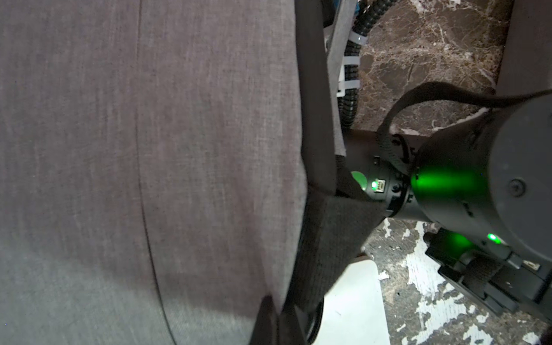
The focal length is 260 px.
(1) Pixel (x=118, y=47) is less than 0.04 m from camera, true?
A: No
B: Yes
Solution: A
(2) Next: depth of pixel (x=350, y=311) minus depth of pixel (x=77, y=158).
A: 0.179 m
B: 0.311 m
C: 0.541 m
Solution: A
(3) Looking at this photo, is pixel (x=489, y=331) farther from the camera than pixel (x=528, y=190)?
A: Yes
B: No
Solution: A
